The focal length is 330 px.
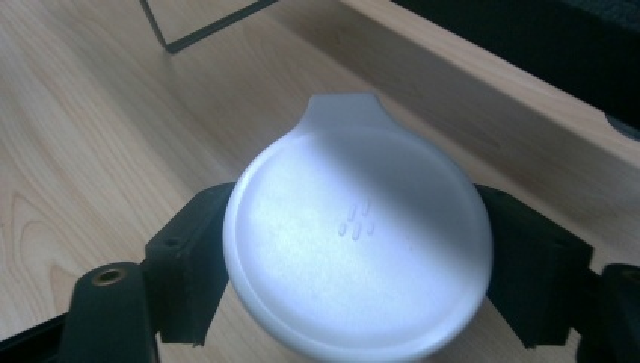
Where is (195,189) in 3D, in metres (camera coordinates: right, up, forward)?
(-0.123, -0.007, 0.327)

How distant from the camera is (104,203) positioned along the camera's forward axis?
12.59 inches

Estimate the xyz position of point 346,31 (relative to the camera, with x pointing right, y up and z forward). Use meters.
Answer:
(0.040, 0.217, 0.468)

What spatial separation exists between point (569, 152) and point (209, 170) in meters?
0.383

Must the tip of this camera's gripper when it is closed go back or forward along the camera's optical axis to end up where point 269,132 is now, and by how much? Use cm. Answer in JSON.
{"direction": "forward", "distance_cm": 25.5}

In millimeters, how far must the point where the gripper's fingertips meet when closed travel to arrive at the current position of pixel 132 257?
257

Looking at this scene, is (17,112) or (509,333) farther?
(17,112)

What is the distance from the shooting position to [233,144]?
0.358m

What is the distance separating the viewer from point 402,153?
0.290 ft

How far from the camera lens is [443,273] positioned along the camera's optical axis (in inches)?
2.93

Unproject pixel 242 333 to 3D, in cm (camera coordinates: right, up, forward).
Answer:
(-6.0, -11.8, 25.6)

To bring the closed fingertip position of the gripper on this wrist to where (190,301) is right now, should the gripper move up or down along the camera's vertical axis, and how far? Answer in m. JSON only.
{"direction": "down", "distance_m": 0.017}

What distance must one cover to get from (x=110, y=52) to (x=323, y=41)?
0.961 ft

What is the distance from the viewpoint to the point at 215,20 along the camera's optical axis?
1.592ft

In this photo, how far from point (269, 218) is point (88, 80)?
0.459 meters

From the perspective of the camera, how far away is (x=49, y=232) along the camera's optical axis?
0.996 ft

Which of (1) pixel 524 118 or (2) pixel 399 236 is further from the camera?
(1) pixel 524 118

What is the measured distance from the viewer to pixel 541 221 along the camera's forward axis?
7.7 cm

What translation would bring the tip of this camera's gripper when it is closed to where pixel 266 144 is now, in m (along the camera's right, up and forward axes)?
(-0.066, 0.049, 0.245)

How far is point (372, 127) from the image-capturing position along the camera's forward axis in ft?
0.305

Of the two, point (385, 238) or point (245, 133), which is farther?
point (245, 133)

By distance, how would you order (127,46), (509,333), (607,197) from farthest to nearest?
(127,46) > (607,197) > (509,333)

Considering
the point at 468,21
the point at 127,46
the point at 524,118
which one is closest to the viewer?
the point at 468,21

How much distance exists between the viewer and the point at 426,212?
81 millimetres

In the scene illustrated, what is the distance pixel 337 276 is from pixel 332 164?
29 millimetres

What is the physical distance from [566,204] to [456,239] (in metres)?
0.314

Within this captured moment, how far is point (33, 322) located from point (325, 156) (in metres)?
0.311
